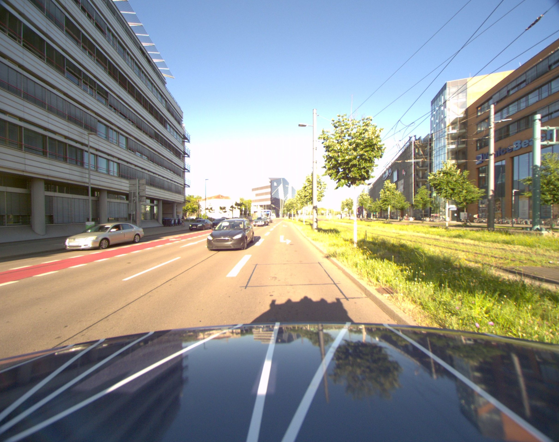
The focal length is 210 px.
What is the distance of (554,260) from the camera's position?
25.7 ft

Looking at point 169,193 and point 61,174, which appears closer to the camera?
point 61,174

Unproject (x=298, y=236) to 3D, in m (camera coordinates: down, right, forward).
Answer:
(1.20, 1.44, 16.22)

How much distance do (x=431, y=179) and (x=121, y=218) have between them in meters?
32.9

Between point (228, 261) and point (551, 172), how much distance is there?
31582 mm

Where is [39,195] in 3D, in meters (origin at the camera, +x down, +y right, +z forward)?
(-1.73, -16.50, 14.25)

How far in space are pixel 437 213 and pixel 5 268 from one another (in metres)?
62.7

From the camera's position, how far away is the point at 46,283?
19.3 feet

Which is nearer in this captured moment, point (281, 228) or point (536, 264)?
point (536, 264)

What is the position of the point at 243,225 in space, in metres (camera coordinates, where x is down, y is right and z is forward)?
(0.23, -1.91, 10.90)

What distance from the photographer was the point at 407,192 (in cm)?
6366

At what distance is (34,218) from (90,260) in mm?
9833

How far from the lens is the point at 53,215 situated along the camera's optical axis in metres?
15.8

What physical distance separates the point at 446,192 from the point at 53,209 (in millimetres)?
32697

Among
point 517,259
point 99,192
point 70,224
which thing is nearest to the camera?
point 517,259

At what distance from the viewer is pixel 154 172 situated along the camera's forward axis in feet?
94.7

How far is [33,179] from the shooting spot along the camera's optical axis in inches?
553

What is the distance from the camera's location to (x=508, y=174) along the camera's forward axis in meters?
33.2

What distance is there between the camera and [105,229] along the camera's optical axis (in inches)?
513

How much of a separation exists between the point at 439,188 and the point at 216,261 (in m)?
20.9

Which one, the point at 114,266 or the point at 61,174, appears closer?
the point at 114,266

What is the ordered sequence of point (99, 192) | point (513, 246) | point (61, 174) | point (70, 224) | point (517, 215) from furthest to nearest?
point (517, 215), point (99, 192), point (70, 224), point (61, 174), point (513, 246)

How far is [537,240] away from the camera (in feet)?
40.1
